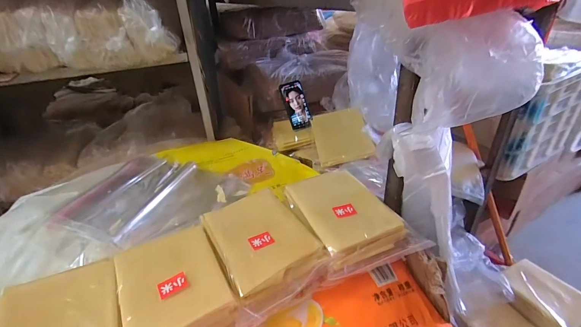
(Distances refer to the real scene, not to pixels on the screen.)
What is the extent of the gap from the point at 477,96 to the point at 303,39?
3.594 ft

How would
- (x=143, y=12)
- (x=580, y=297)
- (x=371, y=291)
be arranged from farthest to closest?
(x=580, y=297)
(x=143, y=12)
(x=371, y=291)

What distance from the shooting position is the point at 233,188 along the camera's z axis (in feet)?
2.591

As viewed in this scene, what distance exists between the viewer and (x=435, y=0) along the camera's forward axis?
0.306 metres

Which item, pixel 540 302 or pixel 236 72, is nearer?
pixel 540 302

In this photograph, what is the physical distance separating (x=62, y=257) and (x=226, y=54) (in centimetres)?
90.2

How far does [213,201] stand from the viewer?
0.748 m

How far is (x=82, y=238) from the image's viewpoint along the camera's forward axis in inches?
24.16

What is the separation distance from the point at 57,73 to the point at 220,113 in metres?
0.668

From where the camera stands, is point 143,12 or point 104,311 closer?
point 104,311

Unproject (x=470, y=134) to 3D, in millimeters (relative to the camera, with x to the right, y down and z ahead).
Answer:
(550, -90, 912)

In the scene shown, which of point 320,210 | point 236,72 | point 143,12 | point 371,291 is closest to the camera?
point 371,291

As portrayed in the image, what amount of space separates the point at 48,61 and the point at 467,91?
90.5 centimetres

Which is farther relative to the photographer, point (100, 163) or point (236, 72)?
point (236, 72)

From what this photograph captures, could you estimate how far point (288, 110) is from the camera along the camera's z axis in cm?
98.0

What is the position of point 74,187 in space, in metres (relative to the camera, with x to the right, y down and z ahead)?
(-0.552, 0.062, 0.760)

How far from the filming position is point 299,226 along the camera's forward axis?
1.809 ft

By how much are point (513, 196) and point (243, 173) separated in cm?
98.9

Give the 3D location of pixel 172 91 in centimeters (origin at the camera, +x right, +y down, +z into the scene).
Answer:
(-49.3, -29.8, 123.8)

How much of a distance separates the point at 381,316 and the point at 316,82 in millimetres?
768

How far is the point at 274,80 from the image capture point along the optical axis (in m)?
1.009

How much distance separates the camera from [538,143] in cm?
102.4

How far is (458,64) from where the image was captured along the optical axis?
1.133ft
